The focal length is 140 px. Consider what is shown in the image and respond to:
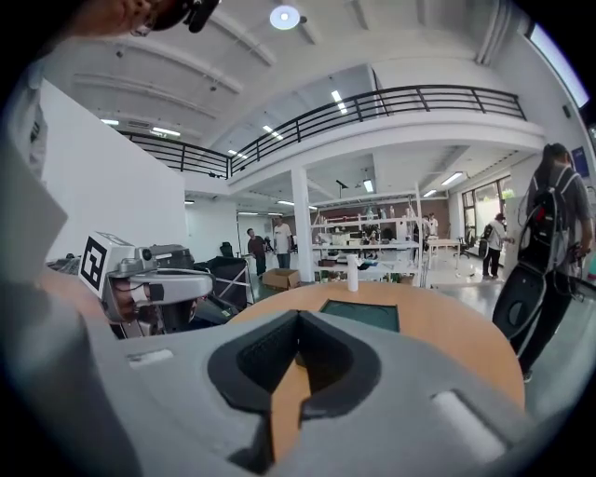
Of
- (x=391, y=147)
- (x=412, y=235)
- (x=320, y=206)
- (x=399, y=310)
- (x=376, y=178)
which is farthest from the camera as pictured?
(x=376, y=178)

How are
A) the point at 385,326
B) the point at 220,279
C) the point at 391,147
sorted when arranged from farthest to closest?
the point at 391,147, the point at 220,279, the point at 385,326

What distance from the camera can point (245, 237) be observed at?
500.5cm

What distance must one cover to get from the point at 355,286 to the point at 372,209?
91.42 inches

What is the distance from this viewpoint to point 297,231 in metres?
2.763

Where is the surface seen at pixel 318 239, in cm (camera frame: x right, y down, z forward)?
(38.5, 3.0, 281.5)

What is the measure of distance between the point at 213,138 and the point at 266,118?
81.52 inches

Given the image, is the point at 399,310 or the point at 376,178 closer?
the point at 399,310

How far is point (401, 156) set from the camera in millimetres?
2381

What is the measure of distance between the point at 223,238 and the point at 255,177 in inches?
99.20

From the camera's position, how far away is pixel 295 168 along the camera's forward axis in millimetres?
2602

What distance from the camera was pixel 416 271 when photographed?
1883mm

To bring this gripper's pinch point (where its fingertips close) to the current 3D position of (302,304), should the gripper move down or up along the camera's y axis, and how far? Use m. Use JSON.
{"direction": "down", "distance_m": 0.262}

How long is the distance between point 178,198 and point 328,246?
8.335 ft

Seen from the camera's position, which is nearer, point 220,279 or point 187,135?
point 220,279

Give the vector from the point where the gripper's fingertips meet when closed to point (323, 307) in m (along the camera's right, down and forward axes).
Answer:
(0.087, 0.182, 0.338)

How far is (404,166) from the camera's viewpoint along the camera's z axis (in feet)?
9.308

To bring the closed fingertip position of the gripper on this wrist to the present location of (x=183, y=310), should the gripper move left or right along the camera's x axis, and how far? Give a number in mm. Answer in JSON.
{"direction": "left", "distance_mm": 152}

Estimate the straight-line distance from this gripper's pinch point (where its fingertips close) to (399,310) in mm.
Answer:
583

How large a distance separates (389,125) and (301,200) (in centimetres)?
200.2

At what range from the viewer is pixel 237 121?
136.38 inches

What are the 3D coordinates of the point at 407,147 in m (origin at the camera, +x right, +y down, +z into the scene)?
(1.765, -1.492, 1.739)

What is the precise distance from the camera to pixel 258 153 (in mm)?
3233

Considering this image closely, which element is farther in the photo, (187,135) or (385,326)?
(187,135)

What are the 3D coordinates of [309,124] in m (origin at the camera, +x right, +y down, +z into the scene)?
(0.216, -2.528, 2.616)

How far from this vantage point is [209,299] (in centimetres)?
74.5

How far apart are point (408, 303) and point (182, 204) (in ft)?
8.187
